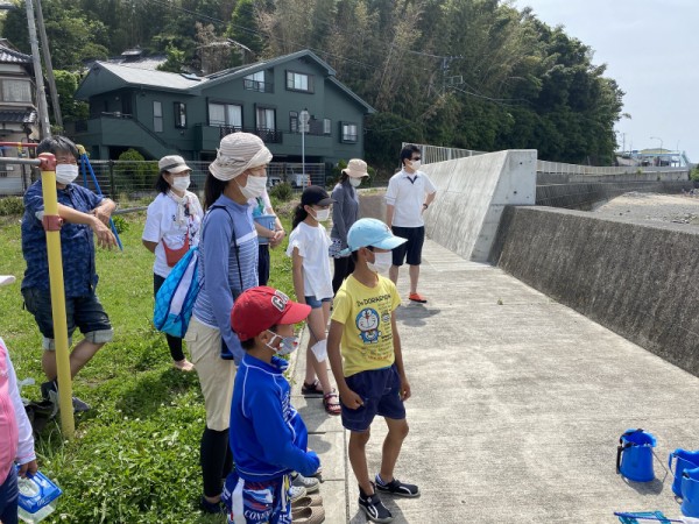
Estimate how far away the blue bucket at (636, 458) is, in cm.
301.2
